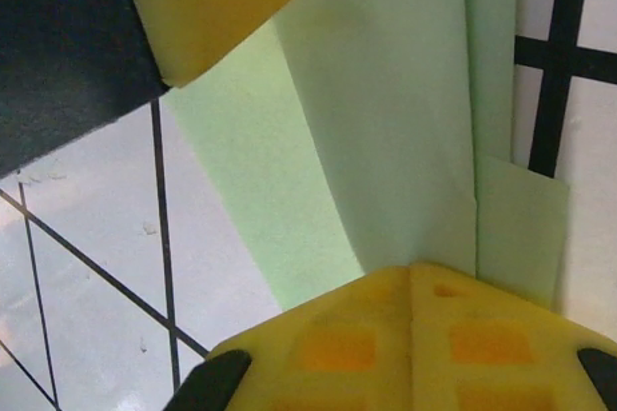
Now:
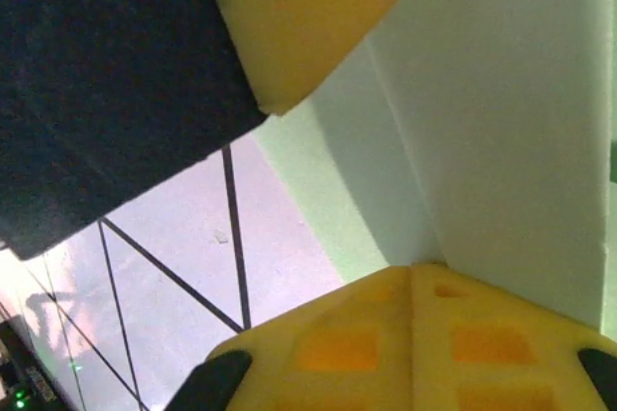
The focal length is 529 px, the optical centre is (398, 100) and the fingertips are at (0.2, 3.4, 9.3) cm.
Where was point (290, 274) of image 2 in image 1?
[212, 262]
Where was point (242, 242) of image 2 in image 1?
[169, 231]
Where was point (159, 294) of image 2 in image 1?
[85, 292]
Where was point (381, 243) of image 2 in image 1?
[290, 226]
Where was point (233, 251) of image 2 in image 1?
[160, 242]
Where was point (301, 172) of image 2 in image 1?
[221, 161]
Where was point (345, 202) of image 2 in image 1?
[259, 189]
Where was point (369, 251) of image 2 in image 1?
[278, 233]
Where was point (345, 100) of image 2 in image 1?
[256, 92]
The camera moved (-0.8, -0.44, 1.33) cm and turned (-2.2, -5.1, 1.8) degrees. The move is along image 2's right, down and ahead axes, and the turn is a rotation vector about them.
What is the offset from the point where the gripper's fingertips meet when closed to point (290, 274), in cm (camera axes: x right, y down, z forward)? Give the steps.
Match in image 1: (212, 262)
Lens distortion: small
With the camera's turn undone = (212, 262) rotated by (2.2, 5.1, -1.8) degrees = (270, 241)
Shift in y = 241 - 274 = -33 px
Pixels from centre = 241 - 100 = 141 px
Depth = (focal length * move down - pixels from centre * move ahead) / shift = (529 * (-0.44) - 141 * 1.33) / (-33) = (-232.76 - 187.53) / (-33) = -420.29 / (-33) = 12.7 cm
Right of the camera = (x - centre x) * depth / focal length = (290 - 398) * 12.7 / 529 = -2.6 cm
Down from the camera = (y - centre y) * depth / focal length = (274 - 100) * 12.7 / 529 = 4.2 cm
From the fingertips = (right, down, depth) - fingertips = (-2.6, 4.2, 12.7) - (0.2, 3.4, 9.3) = (-2.8, 0.8, 3.4) cm
Is that point where the fingertips would close? no
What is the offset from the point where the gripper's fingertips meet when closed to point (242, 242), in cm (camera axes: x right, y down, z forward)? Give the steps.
Match in image 1: (169, 231)
Lens distortion: small
With the camera's turn undone = (169, 231) rotated by (2.2, 5.1, -1.8) degrees = (228, 212)
Shift in y = 212 - 242 = -30 px
Pixels from centre = 212 - 100 = 112 px
Depth = (focal length * move down - pixels from centre * move ahead) / shift = (529 * (-0.44) - 112 * 1.33) / (-30) = (-232.76 - 148.96) / (-30) = -381.72 / (-30) = 12.7 cm
Right of the camera = (x - centre x) * depth / focal length = (242 - 398) * 12.7 / 529 = -3.7 cm
Down from the camera = (y - centre y) * depth / focal length = (242 - 100) * 12.7 / 529 = 3.4 cm
From the fingertips = (right, down, depth) - fingertips = (-3.7, 3.4, 12.7) - (0.2, 3.4, 9.3) = (-3.9, 0.0, 3.4) cm
Is that point where the fingertips would close? no
